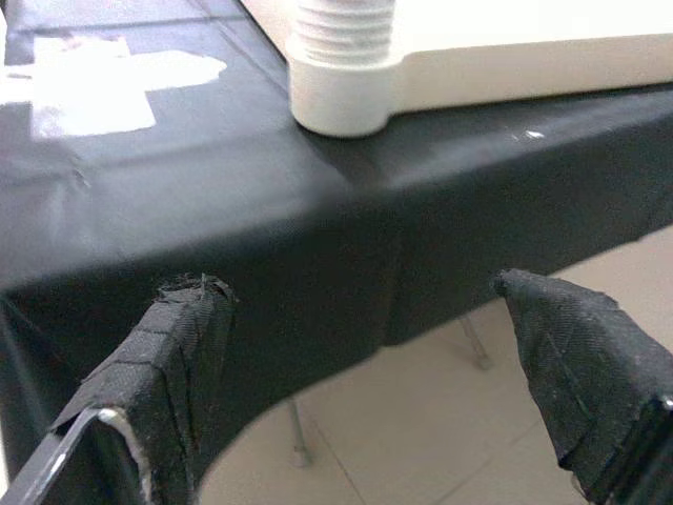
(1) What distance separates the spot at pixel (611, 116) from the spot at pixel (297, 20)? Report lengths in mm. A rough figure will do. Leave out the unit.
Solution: 209
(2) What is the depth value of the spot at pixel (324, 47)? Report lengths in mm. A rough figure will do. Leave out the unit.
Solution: 201
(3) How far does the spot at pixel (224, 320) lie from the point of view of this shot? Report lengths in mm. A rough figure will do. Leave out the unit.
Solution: 95
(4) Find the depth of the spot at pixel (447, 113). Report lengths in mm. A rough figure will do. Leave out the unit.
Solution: 260
